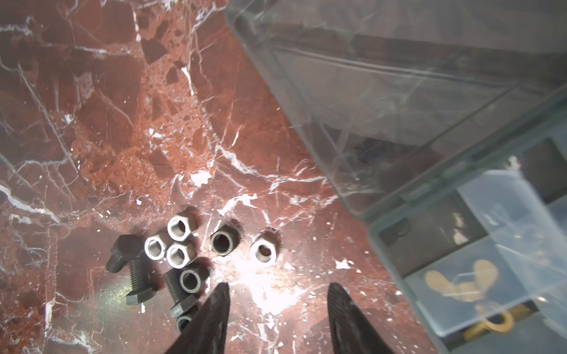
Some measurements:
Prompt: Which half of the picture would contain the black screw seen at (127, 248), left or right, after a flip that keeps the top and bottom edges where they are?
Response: right

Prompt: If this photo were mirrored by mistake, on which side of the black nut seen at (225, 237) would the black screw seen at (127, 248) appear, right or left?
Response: right

